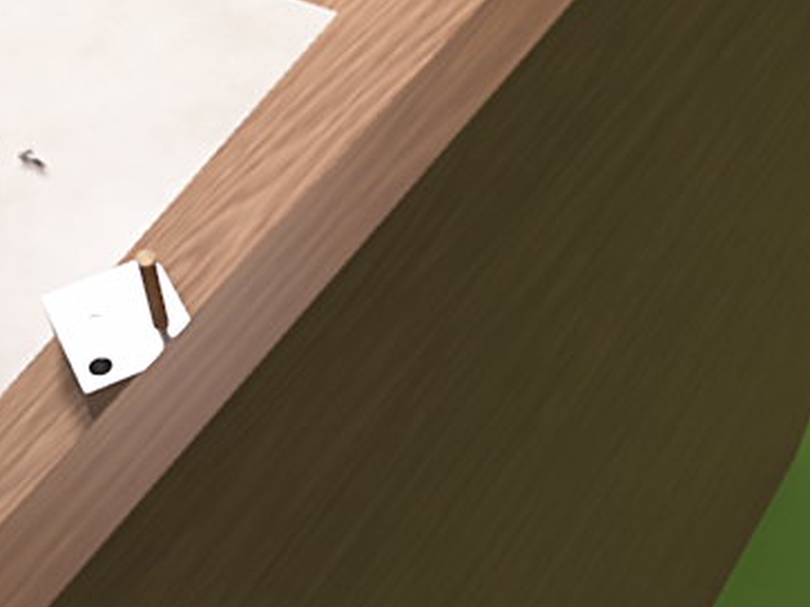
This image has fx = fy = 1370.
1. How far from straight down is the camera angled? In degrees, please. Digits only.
39
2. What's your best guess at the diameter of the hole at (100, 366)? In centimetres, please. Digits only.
1.8
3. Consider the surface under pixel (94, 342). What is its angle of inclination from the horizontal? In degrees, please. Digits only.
0
